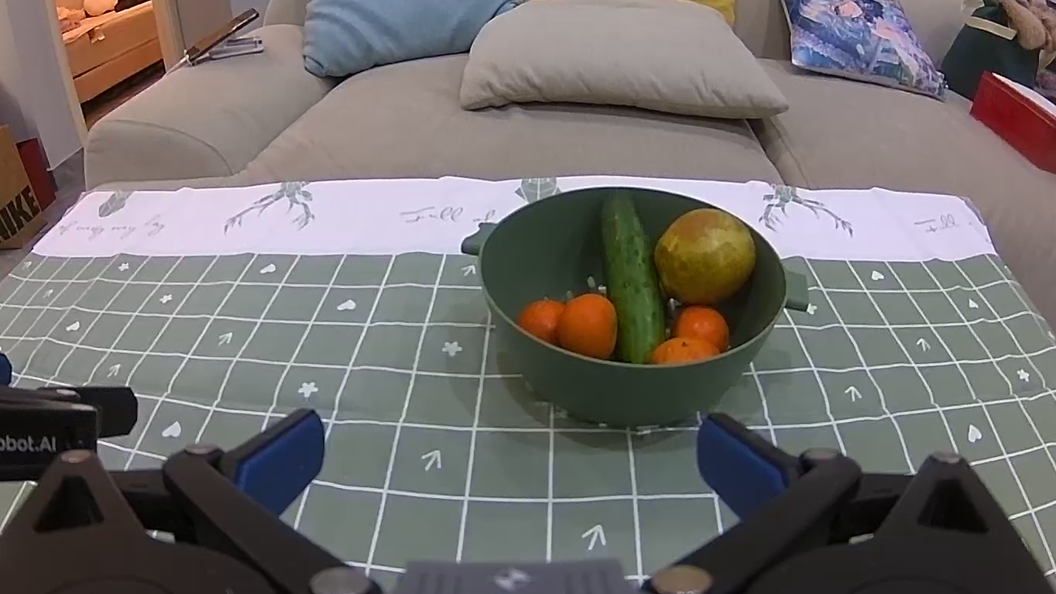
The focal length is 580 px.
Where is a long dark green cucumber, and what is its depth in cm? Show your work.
Position in the image: (634, 293)
Edges: (606, 281), (656, 273)
Apparent span = sqrt((656 - 606)**2 + (281 - 273)**2) = 51 px
Actual span ~ 3.5 cm
Depth = focal length * actual span / apparent span = 580 * 3.5 / 51 = 39.8 cm
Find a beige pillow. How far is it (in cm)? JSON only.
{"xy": [651, 52], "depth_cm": 76.0}
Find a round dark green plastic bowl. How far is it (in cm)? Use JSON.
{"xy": [543, 251], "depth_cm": 44.3}
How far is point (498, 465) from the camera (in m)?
0.338
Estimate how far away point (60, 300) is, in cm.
48.9
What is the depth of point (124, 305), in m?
0.479
